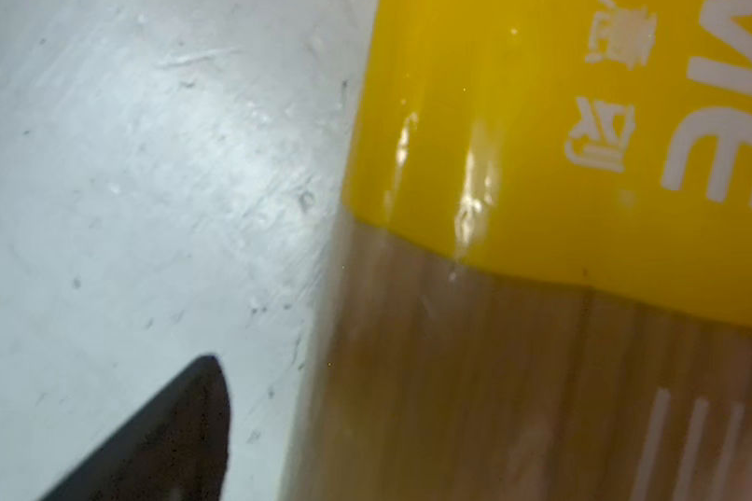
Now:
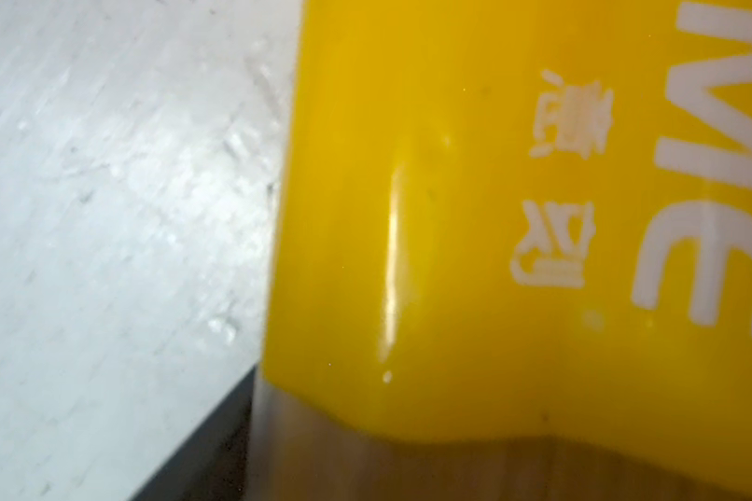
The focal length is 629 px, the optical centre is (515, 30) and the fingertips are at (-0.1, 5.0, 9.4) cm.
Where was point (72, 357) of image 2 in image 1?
[174, 217]
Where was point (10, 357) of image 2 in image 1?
[123, 214]
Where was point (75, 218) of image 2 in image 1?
[180, 101]
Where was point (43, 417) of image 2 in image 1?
[148, 265]
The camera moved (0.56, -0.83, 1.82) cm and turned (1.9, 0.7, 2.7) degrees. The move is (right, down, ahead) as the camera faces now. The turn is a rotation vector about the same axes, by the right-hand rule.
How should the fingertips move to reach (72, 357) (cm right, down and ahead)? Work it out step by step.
Match in image 1: (174, 217)
Lens distortion: small
Without the rotation = (174, 217) rotated by (-1.9, -0.7, -2.7) degrees = (170, 258)
Disparity in y = 258 - 357 = -99 px
Pixels from centre = 258 - 30 = 228 px
Depth = (focal length * move down - pixels from centre * move ahead) / disparity = (629 * (-0.83) - 228 * 1.82) / (-99) = (-522.07 - 414.96) / (-99) = -937.03 / (-99) = 9.5 cm
Right of the camera ≈ -6.7 cm
Down from the camera ≈ 4.6 cm
Offset = (right, down, depth) - fingertips = (-6.7, 4.6, 9.5) - (-0.1, 5.0, 9.4) = (-6.6, -0.4, 0.1) cm
Is that point where the fingertips would close? no
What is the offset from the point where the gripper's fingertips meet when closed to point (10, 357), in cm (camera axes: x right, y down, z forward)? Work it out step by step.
Match in image 1: (123, 214)
Lens distortion: small
Without the rotation = (123, 214) rotated by (-1.9, -0.7, -2.7) degrees = (118, 257)
Disparity in x = 118 - 10 = 108 px
Pixels from centre = 118 - 515 = -397 px
Depth = (focal length * move right - pixels from centre * move ahead) / disparity = (629 * 0.56 - (-397) * 1.82) / 108 = (352.24 - (-722.54)) / 108 = 1074.78 / 108 = 10.0 cm
Right of the camera ≈ -8.0 cm
Down from the camera ≈ 4.9 cm
Offset = (right, down, depth) - fingertips = (-8.0, 4.9, 10.0) - (-0.1, 5.0, 9.4) = (-7.9, -0.1, 0.6) cm
Is that point where the fingertips would close? no
